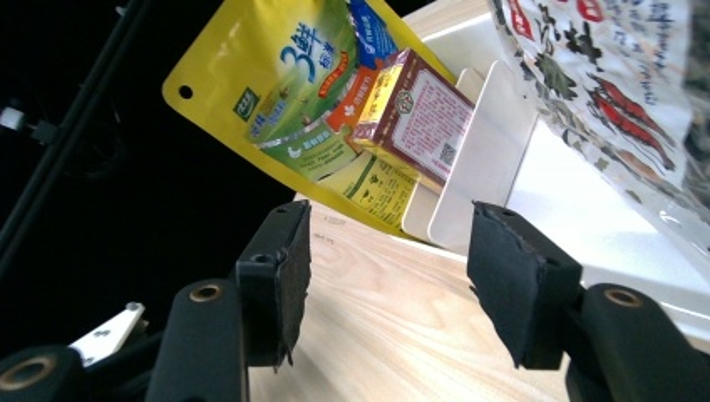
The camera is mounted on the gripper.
I'd like the distance from the camera to the point at (300, 141). Report lengths in millimeters.
=> Approx. 211 millimeters
distance the point at (501, 34) and the point at (402, 330)
Report lengths in millimeters.
=> Approx. 219 millimeters
How far does the camera sit from the point at (37, 200)? Report lengths in millimeters.
=> Approx. 785 millimeters
